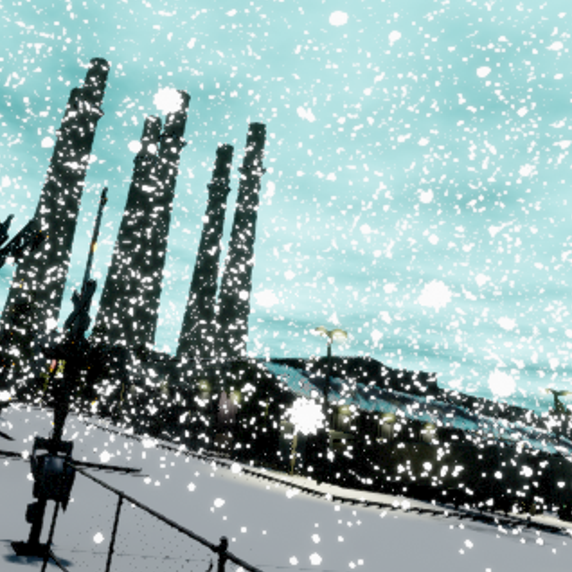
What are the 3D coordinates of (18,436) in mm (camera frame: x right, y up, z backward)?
(-15755, -8632, -32742)

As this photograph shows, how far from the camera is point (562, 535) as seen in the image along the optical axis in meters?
43.2

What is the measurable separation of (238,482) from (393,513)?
27.5 ft

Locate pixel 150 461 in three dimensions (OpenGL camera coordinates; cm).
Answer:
(-881, -1061, -3665)

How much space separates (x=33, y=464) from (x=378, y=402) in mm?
42409

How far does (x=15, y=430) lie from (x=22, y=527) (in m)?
25.3

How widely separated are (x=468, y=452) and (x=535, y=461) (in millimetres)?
5098

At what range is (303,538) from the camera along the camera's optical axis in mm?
20526

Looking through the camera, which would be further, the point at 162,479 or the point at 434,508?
the point at 434,508

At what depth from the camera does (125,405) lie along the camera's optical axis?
70.7m

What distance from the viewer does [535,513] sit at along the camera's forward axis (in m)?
56.5

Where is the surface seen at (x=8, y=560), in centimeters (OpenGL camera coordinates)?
(-487, -466, -996)

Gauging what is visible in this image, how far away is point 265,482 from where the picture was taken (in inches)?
1491

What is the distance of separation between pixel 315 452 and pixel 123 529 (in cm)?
3711

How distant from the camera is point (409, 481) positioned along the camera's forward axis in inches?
1787

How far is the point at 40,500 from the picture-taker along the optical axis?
1093 cm

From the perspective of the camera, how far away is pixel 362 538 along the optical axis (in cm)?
2333

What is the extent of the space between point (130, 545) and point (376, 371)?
4411 cm

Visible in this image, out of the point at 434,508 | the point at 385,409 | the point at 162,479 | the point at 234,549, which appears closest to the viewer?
the point at 234,549

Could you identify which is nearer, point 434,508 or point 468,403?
point 434,508

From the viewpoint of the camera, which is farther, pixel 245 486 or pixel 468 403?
pixel 468 403

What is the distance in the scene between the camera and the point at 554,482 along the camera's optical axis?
4333 cm

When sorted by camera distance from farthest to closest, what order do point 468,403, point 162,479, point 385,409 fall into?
point 468,403 > point 385,409 > point 162,479
